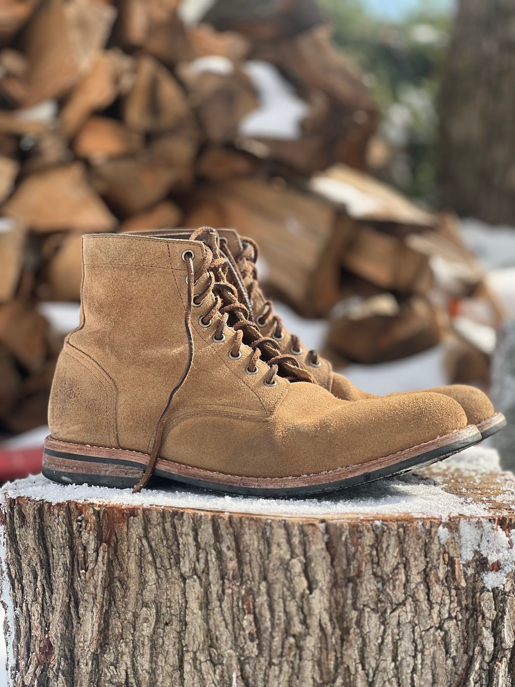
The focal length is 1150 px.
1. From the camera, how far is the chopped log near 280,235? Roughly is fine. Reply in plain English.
The distance from the camera to the chopped log near 280,235 is 163 centimeters.
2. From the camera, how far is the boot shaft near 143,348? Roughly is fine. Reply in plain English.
The distance from the camera to the boot shaft near 143,348 is 80 centimeters.
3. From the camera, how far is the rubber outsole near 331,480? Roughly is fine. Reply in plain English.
The distance from the camera to the rubber outsole near 331,480 is 77 centimeters.
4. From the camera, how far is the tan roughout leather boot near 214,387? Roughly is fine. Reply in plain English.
The distance from the camera to the tan roughout leather boot near 214,387 is 79 centimeters.
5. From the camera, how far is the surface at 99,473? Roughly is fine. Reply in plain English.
The distance from the camera to the surface at 99,473 is 80 centimeters.
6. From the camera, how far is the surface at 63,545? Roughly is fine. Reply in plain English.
The distance from the camera to the surface at 63,545 is 77 centimeters.
